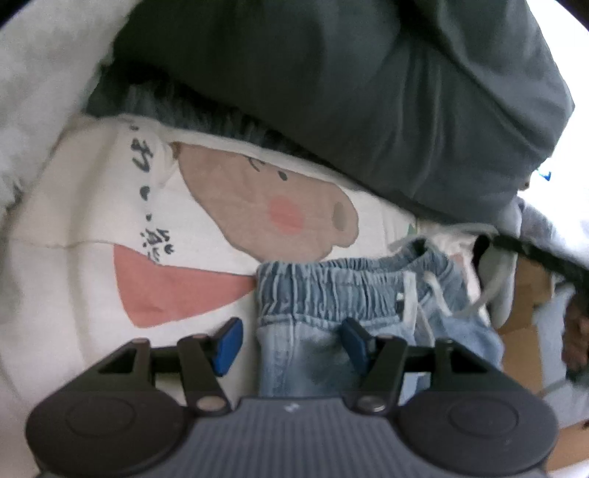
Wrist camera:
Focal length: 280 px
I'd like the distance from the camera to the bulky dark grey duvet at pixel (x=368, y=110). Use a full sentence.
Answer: The z-distance from the camera to the bulky dark grey duvet at pixel (x=368, y=110) is 23 centimetres.
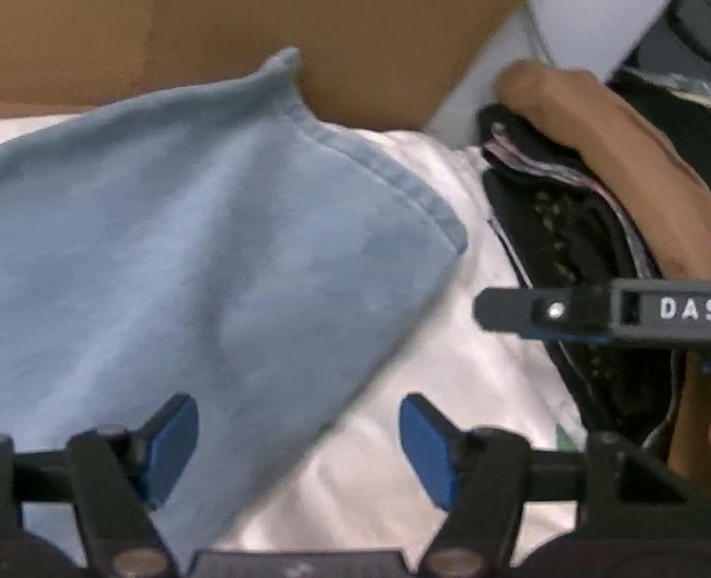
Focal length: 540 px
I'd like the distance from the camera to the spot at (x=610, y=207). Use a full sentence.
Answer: The z-distance from the camera to the spot at (x=610, y=207) is 29 centimetres.
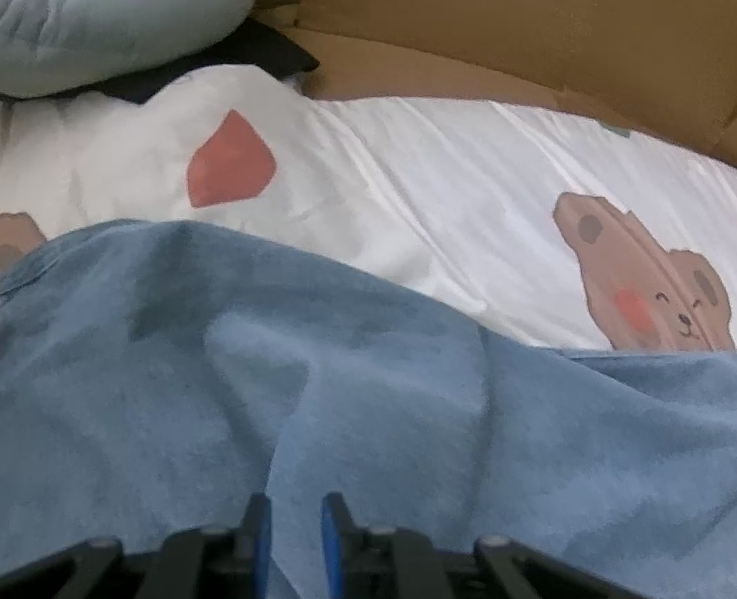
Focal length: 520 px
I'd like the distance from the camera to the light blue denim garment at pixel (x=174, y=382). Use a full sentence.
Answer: The z-distance from the camera to the light blue denim garment at pixel (x=174, y=382) is 26 centimetres.
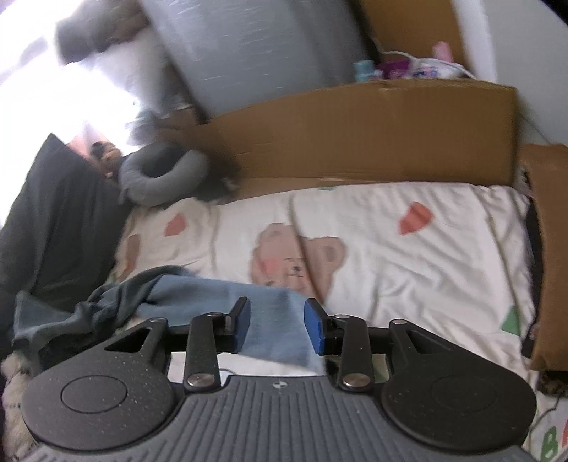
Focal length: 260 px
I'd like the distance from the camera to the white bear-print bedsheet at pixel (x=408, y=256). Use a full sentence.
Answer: The z-distance from the camera to the white bear-print bedsheet at pixel (x=408, y=256) is 39 centimetres.
